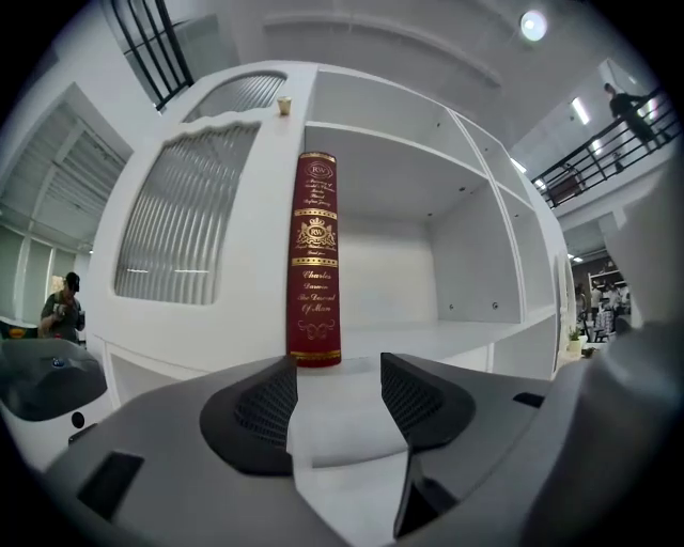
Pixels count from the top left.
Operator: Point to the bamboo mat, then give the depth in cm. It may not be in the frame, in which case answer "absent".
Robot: absent
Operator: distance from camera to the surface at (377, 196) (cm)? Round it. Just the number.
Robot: 36
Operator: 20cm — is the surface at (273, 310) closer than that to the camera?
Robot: Yep
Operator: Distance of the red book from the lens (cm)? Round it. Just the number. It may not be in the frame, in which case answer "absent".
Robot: 14
